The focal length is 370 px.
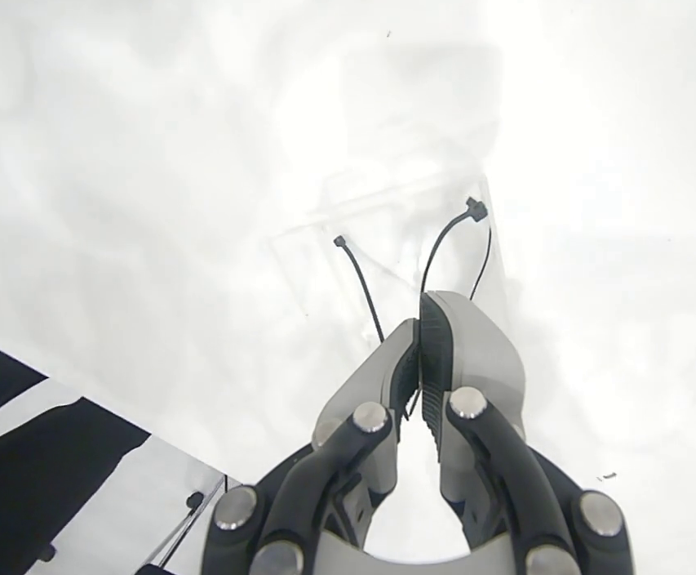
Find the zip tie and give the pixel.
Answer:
[434, 251]

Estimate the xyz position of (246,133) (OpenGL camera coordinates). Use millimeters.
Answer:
(-45, 72, -193)

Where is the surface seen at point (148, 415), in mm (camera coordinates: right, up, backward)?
(-148, -100, -307)

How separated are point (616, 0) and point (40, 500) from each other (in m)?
0.846

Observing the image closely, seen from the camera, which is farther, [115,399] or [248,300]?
[115,399]

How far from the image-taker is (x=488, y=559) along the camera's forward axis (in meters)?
0.055

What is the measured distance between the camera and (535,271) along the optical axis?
0.543 ft

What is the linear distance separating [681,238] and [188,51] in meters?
0.235

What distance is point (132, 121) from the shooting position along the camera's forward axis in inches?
8.34

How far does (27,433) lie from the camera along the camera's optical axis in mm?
682

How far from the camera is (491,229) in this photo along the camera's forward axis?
16.7 cm

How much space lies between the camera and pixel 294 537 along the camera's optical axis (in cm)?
6.3

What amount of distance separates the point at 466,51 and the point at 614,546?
0.167m

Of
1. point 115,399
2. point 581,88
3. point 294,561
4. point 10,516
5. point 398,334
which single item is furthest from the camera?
point 10,516

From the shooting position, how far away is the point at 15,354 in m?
0.320

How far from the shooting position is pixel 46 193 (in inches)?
9.81

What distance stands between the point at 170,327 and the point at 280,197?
0.411ft

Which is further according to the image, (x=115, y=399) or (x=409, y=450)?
(x=115, y=399)
